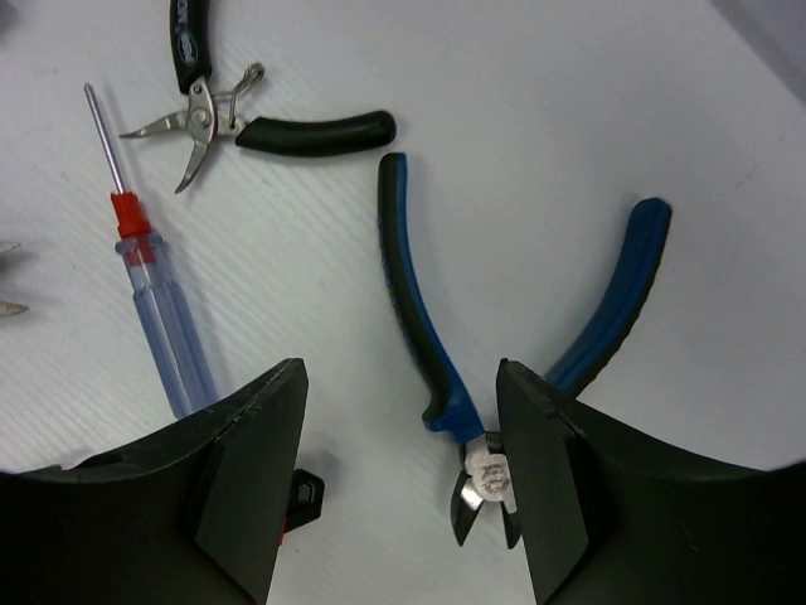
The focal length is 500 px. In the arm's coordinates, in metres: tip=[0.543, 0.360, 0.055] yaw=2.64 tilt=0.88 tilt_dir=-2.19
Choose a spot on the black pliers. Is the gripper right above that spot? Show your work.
Black pliers: at (271, 126)
Going straight down, the gripper lands at: (384, 355)
Offset right in the image: about -0.043 m
Offset up in the image: about 0.084 m
Image right, in the arm's axes = (cos(yaw), sin(yaw)) = (cos(2.64), sin(2.64)) = (-0.877, 0.481)
Image up, in the arm's axes = (-sin(yaw), cos(yaw)) = (-0.481, -0.877)
Move = offset right * image right + offset up * image up = -0.043 * (-0.877, 0.481) + 0.084 * (-0.481, -0.877) = (-0.003, -0.094) m
New position = tip + move = (0.543, 0.360) + (-0.003, -0.094) = (0.540, 0.266) m
Distance to move = sqrt((-0.003)^2 + (-0.094)^2) = 0.094 m
Lined up (within 0.02 m)? 0.094 >= 0.02, so no
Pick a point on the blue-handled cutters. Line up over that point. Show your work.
Blue-handled cutters: at (422, 322)
Going straight down, the gripper lands at: (384, 355)
Offset right in the image: about 0.013 m
Offset up in the image: about 0.013 m
Image right, in the arm's axes = (cos(yaw), sin(yaw)) = (cos(2.64), sin(2.64)) = (-0.877, 0.481)
Image up, in the arm's axes = (-sin(yaw), cos(yaw)) = (-0.481, -0.877)
Move = offset right * image right + offset up * image up = 0.013 * (-0.877, 0.481) + 0.013 * (-0.481, -0.877) = (-0.018, -0.005) m
New position = tip + move = (0.543, 0.360) + (-0.018, -0.005) = (0.525, 0.355) m
Distance to move = sqrt((-0.018)^2 + (-0.005)^2) = 0.019 m
Lined up before moving (within 0.02 m)? 0.019 < 0.02, so yes
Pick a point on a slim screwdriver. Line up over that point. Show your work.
Slim screwdriver: at (158, 316)
Going straight down, the gripper lands at: (384, 355)
Offset right in the image: about -0.082 m
Offset up in the image: about 0.016 m
Image right, in the arm's axes = (cos(yaw), sin(yaw)) = (cos(2.64), sin(2.64)) = (-0.877, 0.481)
Image up, in the arm's axes = (-sin(yaw), cos(yaw)) = (-0.481, -0.877)
Move = offset right * image right + offset up * image up = -0.082 * (-0.877, 0.481) + 0.016 * (-0.481, -0.877) = (0.064, -0.053) m
New position = tip + move = (0.543, 0.360) + (0.064, -0.053) = (0.607, 0.307) m
Distance to move = sqrt(0.064^2 + (-0.053)^2) = 0.083 m
Lined up before moving (within 0.02 m)? 0.083 >= 0.02, so no
